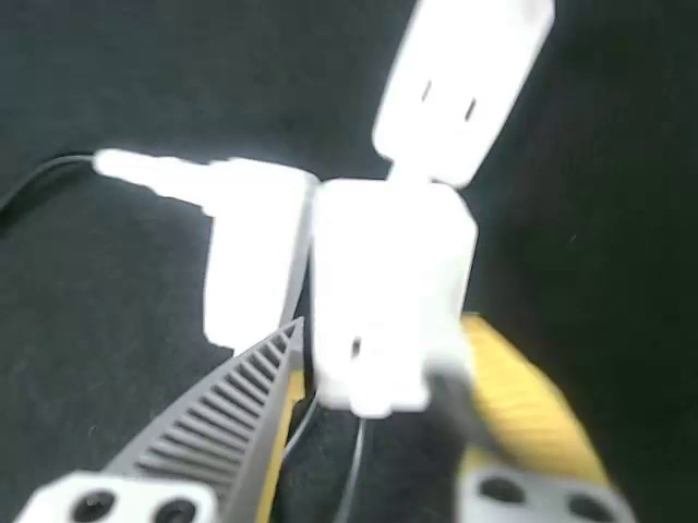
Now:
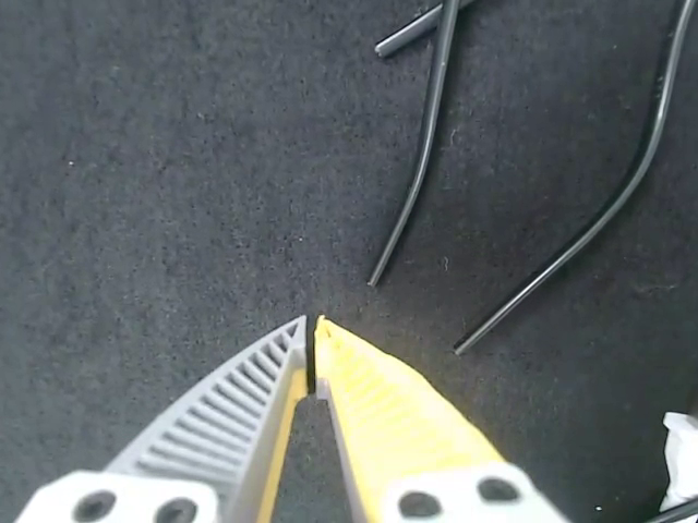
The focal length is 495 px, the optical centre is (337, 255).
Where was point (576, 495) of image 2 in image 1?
out of view
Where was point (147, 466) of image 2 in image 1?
on the gripper
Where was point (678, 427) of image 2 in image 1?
out of view
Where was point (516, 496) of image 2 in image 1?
on the gripper
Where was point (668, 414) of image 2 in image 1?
out of view
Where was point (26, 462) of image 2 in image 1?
out of view
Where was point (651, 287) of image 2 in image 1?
out of view
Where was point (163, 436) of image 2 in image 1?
on the gripper
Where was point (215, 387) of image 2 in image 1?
on the gripper
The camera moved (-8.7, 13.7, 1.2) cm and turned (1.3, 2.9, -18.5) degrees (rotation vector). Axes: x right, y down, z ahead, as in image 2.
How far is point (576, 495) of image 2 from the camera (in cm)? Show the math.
Match in image 1: out of view, so can't triangulate
Depth by eye ≈ 16.1 cm
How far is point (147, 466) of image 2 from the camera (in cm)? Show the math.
Match in image 1: it moves with the camera, so can't triangulate
Depth by eye ≈ 8.1 cm
